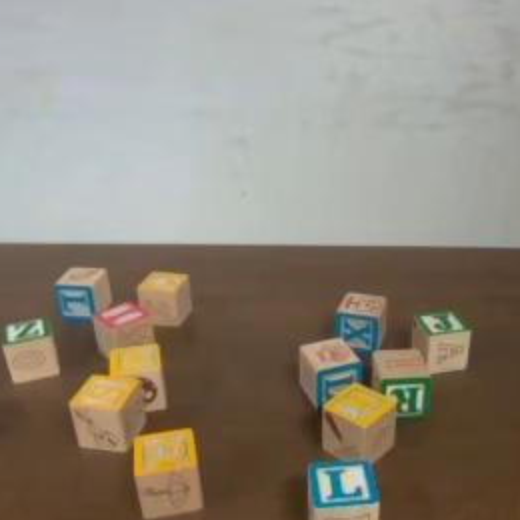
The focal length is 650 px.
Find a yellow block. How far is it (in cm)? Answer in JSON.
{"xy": [165, 447], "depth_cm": 33.2}
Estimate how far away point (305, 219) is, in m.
0.624
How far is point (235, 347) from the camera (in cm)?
47.8
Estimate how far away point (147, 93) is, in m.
0.573
